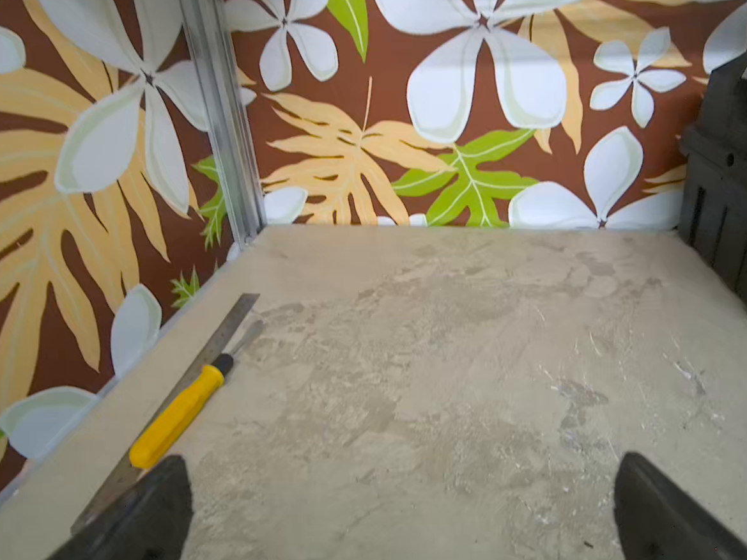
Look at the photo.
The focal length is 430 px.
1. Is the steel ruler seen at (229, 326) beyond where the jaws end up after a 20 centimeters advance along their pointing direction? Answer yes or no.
yes
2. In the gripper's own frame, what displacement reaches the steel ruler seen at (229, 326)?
6.3 inches to the left, 6.2 inches down and 9.9 inches forward
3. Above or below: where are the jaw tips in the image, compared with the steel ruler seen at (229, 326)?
below
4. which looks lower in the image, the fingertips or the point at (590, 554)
the point at (590, 554)
